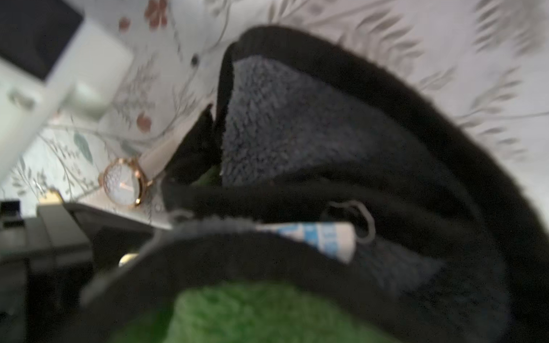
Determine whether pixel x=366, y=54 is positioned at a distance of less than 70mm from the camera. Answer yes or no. No.
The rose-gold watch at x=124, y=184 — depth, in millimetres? 160mm.
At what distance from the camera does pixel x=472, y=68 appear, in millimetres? 121mm.
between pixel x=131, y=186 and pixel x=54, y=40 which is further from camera Pixel x=131, y=186.
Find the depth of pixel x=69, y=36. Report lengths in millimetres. 81mm.
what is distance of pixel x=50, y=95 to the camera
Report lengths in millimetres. 78mm.
